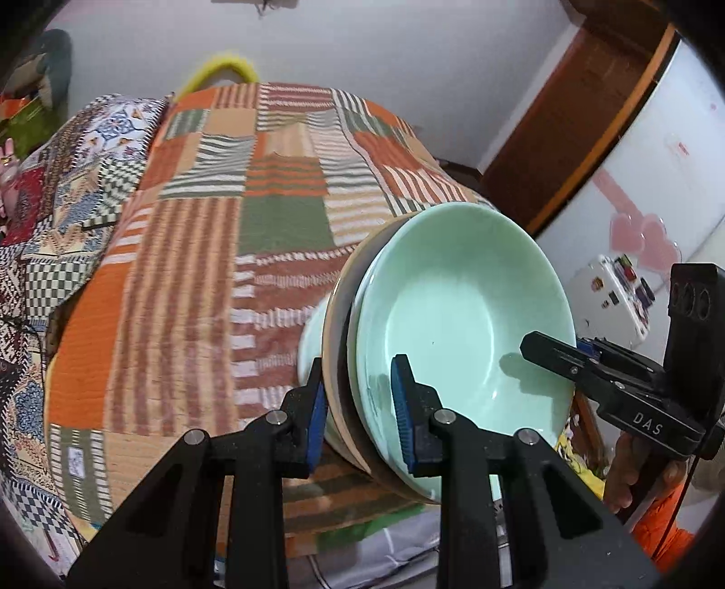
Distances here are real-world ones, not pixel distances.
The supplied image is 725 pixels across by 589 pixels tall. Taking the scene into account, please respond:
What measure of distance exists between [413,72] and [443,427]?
1.855 meters

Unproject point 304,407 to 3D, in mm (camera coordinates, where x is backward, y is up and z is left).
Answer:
(-84, -37, 19)

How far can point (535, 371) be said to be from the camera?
0.503 feet

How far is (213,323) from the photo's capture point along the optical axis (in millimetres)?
220

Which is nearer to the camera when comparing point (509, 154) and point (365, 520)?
point (365, 520)

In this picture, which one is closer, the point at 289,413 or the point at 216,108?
the point at 289,413

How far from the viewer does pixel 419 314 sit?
149mm

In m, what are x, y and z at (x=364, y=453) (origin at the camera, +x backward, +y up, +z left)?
(-0.092, -0.060, 0.000)

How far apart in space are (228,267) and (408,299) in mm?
204

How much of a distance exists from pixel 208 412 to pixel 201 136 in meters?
0.539

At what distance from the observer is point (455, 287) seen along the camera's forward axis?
0.162 meters

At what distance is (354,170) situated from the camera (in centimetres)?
41.2

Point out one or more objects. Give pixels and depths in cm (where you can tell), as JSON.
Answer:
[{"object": "patterned blanket", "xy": [68, 190]}, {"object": "mint-green bowl", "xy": [458, 317], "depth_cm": 16.2}, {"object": "plate", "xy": [311, 344], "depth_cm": 20.9}, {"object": "white appliance", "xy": [616, 295]}, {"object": "brown-rimmed bowl", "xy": [337, 362], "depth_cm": 9.7}]

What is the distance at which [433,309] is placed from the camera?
0.154 m

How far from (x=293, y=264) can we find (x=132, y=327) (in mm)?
181

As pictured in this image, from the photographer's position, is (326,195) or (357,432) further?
(326,195)

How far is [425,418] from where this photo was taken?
7.7 cm

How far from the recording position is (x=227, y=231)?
0.288m
